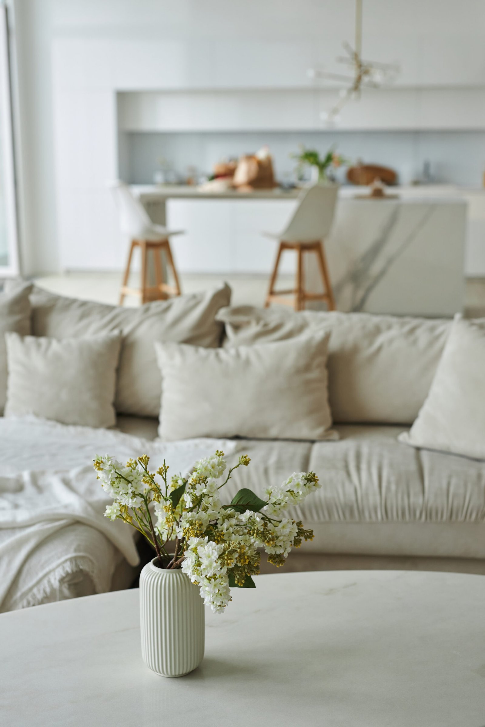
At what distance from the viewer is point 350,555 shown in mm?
2051

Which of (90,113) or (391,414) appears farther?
(90,113)

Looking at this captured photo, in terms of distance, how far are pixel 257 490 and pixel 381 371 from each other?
67 centimetres

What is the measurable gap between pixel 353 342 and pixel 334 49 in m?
5.47

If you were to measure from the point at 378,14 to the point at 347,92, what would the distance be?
1.75 m

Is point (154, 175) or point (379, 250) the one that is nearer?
point (379, 250)

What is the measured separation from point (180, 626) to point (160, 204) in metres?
5.10

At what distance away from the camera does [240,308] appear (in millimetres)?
2707

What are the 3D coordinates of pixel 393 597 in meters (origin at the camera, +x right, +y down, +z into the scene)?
(0.28, 0.43, 1.39)

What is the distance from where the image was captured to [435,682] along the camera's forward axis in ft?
3.73

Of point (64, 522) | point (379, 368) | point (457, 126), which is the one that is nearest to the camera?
point (64, 522)

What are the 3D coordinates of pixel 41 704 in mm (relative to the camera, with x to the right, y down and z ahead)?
(-286, 486, 1081)

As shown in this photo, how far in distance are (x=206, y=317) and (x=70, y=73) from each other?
5671 millimetres

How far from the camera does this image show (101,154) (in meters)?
7.53

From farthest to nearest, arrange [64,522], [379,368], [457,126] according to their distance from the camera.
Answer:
1. [457,126]
2. [379,368]
3. [64,522]

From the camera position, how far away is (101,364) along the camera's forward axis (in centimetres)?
248

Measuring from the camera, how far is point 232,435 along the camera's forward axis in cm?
237

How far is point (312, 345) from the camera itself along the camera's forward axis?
2.39 meters

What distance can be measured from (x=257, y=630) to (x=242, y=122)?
7006mm

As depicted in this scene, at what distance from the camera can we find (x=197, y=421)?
7.75ft

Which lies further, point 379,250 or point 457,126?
point 457,126

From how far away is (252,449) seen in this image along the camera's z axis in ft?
7.41

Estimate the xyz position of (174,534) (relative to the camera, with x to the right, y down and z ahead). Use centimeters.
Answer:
(-10, 26, 114)
